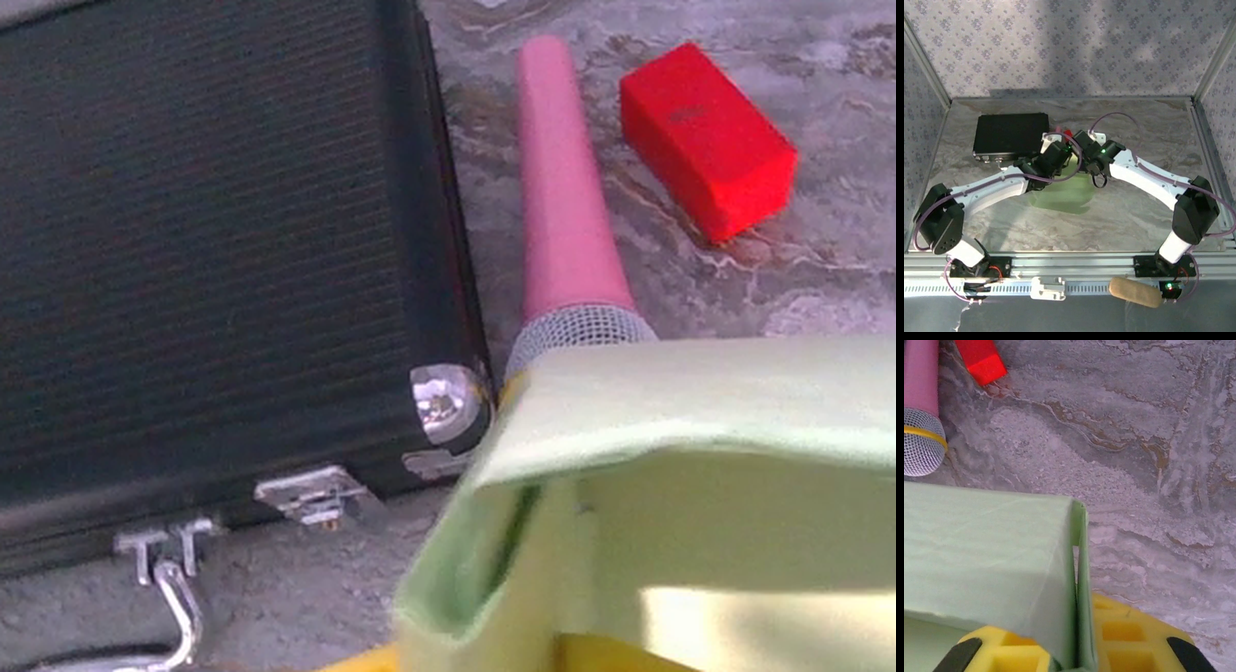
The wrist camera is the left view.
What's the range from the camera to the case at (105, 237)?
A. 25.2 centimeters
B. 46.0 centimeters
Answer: A. 25.2 centimeters
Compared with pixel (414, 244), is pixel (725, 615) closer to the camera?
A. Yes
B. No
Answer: A. Yes
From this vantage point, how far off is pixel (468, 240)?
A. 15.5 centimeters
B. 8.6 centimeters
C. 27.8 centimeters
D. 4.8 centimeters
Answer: C. 27.8 centimeters
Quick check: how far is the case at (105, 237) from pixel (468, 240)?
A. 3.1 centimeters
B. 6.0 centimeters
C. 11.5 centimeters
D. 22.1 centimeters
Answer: C. 11.5 centimeters
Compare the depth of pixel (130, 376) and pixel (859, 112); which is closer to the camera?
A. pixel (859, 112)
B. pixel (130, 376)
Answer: B. pixel (130, 376)
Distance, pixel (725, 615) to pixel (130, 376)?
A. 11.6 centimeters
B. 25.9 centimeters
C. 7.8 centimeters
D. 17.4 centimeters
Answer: D. 17.4 centimeters
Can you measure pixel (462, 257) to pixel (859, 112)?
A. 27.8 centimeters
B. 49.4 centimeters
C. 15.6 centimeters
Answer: C. 15.6 centimeters
